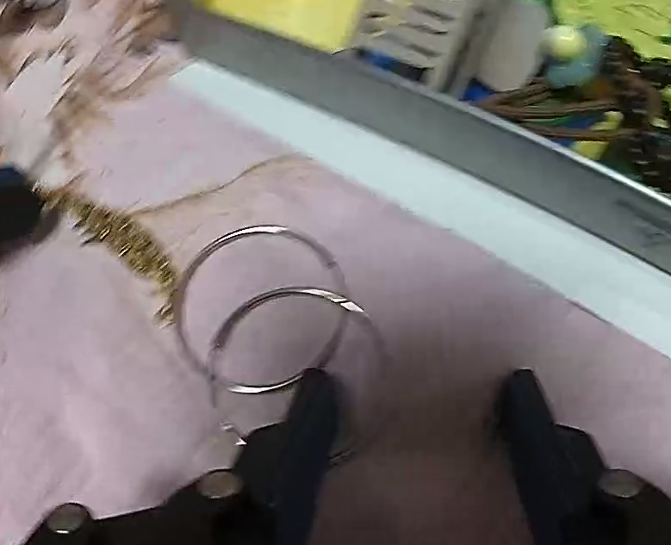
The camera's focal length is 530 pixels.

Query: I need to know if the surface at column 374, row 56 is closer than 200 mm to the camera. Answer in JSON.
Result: {"estimate": true}
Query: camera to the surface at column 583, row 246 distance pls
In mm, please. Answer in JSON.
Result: {"estimate_mm": 126}
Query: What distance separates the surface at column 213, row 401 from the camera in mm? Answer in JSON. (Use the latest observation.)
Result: {"estimate_mm": 121}
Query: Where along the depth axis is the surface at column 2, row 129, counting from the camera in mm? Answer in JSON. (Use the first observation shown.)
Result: {"estimate_mm": 185}
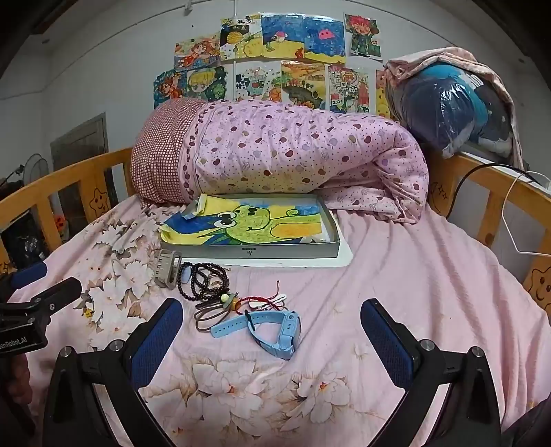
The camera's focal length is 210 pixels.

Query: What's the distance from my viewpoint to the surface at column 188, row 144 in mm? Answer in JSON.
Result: {"estimate_mm": 525}
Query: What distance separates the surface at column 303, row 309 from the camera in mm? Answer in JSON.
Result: {"estimate_mm": 274}
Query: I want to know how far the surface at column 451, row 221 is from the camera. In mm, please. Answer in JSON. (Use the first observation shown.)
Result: {"estimate_mm": 137}
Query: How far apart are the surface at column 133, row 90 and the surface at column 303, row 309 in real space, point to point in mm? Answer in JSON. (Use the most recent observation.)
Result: {"estimate_mm": 1604}
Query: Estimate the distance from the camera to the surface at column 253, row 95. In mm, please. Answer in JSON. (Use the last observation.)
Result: {"estimate_mm": 1007}
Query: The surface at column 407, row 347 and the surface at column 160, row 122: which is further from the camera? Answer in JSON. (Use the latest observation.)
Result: {"estimate": "surface at column 160, row 122"}
